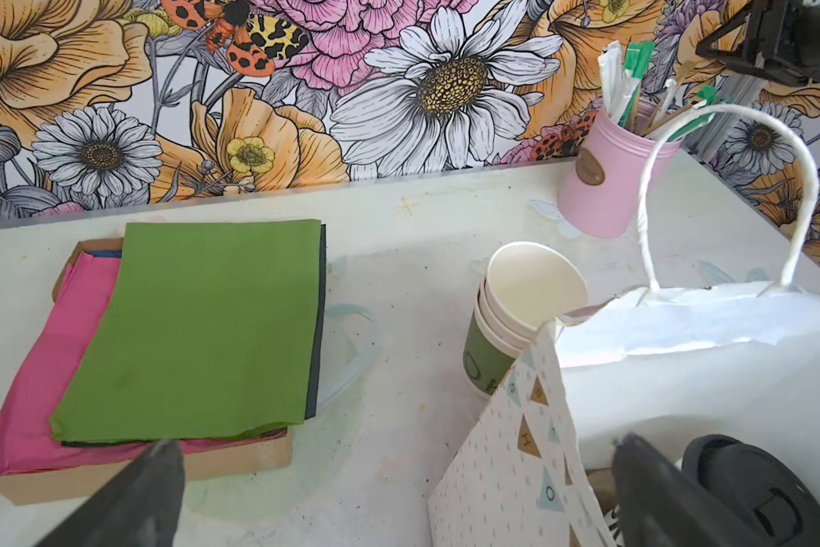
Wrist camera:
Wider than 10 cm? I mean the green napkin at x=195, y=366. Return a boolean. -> True
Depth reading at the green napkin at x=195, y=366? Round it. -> About 38 cm
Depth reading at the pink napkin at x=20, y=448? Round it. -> About 32 cm
